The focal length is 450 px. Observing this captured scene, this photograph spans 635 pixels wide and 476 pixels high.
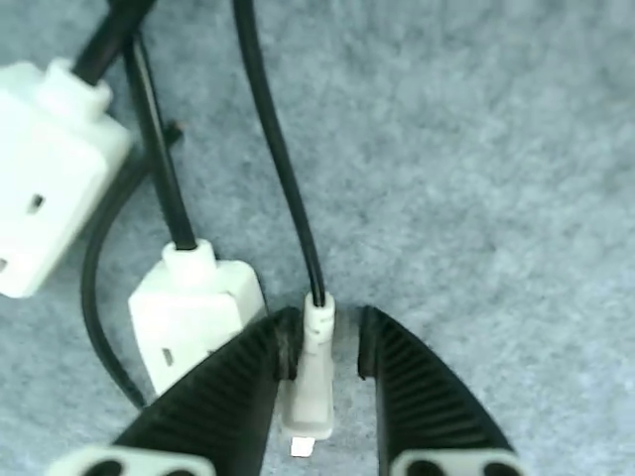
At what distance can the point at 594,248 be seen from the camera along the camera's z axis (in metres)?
0.109

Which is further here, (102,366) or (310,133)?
(102,366)

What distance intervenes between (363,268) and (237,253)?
34 millimetres

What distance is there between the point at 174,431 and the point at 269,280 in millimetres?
49

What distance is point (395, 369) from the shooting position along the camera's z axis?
0.324 feet

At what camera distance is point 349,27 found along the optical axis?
9.0 centimetres

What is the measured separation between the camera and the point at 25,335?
0.141 m

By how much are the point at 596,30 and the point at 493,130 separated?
0.084 feet

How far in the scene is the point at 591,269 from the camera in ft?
0.366

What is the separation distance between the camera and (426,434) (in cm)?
8.1

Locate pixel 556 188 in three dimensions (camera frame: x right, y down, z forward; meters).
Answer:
(0.052, -0.011, 0.102)

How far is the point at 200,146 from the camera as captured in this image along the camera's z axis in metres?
0.105

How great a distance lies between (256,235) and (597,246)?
0.084m

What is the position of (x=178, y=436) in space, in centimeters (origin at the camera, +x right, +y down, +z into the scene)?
(-2.6, 3.5, 7.9)

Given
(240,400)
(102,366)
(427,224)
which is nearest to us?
(240,400)

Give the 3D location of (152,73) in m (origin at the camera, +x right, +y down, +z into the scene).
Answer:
(-0.038, -0.036, 0.097)

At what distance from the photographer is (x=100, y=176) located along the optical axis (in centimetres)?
9.3

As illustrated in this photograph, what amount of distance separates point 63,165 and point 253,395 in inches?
2.35

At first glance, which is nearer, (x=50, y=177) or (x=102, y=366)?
(x=50, y=177)

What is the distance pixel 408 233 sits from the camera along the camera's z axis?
111mm

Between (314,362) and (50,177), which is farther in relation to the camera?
(314,362)

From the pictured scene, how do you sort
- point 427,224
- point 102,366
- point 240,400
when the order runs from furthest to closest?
point 102,366 → point 427,224 → point 240,400
